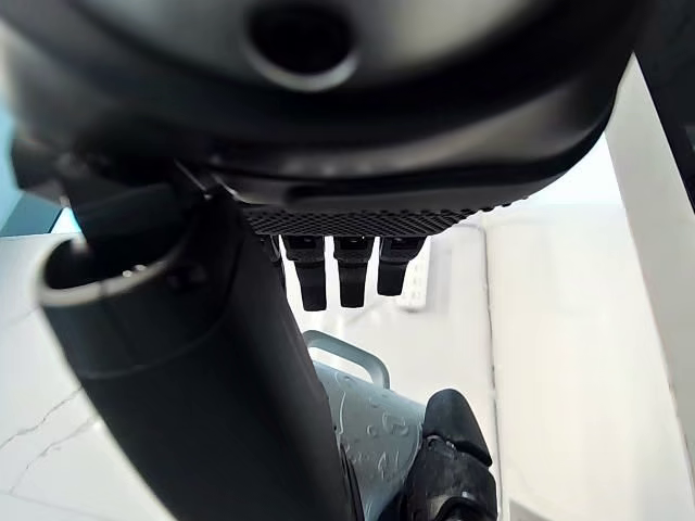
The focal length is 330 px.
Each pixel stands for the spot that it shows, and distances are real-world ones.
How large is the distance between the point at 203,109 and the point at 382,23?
0.026 metres

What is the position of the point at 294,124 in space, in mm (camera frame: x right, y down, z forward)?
(-8, -22, 48)

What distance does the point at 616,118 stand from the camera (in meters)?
0.324

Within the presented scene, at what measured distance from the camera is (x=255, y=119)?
4.7cm

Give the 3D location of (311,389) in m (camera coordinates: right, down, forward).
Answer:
(-0.008, 0.025, 0.071)

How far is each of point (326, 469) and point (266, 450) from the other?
0.018m

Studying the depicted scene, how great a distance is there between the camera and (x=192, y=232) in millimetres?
50

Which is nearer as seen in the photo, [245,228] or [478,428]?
[245,228]

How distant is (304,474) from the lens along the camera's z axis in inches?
2.66

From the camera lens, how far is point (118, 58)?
40 millimetres

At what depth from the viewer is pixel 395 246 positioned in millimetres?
151

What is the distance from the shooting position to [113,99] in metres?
0.043

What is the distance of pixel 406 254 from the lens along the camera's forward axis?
155 millimetres

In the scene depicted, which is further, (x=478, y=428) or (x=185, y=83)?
(x=478, y=428)

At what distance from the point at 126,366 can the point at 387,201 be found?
50 mm

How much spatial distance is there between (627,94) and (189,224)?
364 mm
